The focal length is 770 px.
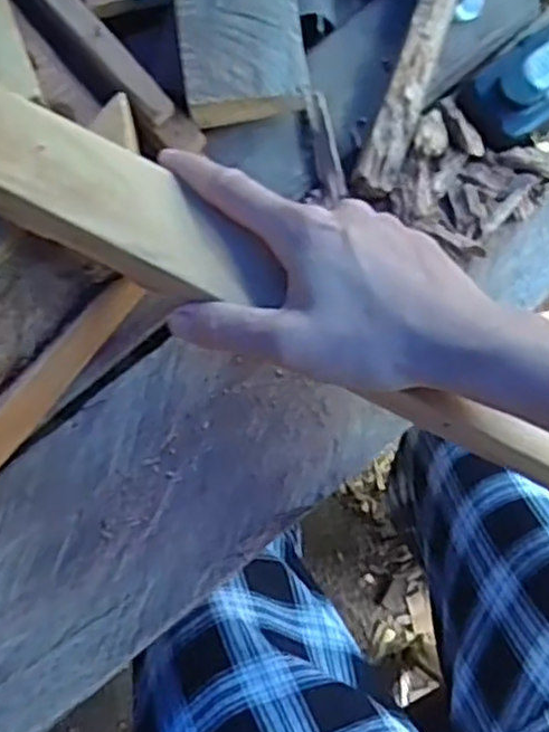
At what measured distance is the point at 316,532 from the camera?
1053 mm

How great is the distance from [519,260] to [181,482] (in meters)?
0.22

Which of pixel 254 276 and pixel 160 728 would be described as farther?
pixel 160 728

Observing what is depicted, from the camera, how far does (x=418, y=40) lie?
1.383ft

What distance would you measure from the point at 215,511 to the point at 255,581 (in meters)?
0.13

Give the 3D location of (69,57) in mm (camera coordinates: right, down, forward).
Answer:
(-112, -169, 420)

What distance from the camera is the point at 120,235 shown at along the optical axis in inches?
12.95

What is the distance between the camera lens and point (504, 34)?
0.45 metres

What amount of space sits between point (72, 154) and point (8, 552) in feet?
0.65

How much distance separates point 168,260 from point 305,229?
0.06 m

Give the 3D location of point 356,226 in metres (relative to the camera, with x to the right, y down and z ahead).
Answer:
(0.034, -0.058, 0.314)

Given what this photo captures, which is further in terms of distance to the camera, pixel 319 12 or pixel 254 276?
pixel 319 12

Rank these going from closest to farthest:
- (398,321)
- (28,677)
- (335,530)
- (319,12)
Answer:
(398,321) < (28,677) < (319,12) < (335,530)

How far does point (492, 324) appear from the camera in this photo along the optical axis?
284mm

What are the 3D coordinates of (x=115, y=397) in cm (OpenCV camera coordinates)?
(-8.3, 1.6, 40.2)

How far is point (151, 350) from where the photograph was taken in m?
0.41

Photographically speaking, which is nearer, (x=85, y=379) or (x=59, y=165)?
(x=59, y=165)

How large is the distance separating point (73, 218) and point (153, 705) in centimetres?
29.9

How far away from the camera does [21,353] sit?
36.1 centimetres

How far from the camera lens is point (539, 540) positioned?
1.564 feet

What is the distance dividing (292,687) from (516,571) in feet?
0.51

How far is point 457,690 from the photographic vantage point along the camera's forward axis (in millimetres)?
470

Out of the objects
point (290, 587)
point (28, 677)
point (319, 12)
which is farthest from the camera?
point (290, 587)
